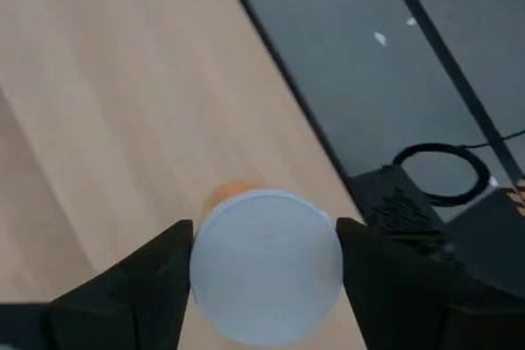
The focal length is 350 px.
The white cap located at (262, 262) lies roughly 1.3 cm from the fingertips.
